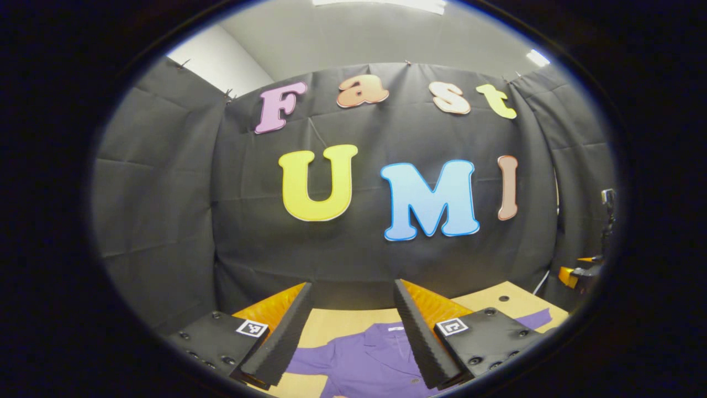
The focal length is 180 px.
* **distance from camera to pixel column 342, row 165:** 70.2 centimetres
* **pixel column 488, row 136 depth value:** 62.1 centimetres
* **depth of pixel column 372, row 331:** 47.6 centimetres
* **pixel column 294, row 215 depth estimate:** 71.2 centimetres
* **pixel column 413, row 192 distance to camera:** 64.9 centimetres
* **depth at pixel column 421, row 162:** 66.1 centimetres
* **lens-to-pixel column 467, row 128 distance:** 63.7 centimetres
